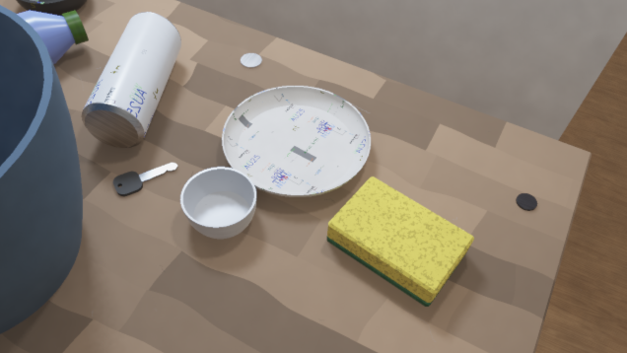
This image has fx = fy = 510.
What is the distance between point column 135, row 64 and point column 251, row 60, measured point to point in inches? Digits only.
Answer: 5.1
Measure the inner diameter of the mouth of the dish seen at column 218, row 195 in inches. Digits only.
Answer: 2.2
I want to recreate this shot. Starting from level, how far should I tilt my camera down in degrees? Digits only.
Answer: 51
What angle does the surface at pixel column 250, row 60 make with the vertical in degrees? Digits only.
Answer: 90
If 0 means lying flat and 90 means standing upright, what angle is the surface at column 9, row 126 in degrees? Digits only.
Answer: 74
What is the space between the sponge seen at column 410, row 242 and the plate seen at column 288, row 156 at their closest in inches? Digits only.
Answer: 0.5
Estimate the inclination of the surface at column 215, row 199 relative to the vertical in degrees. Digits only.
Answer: 90
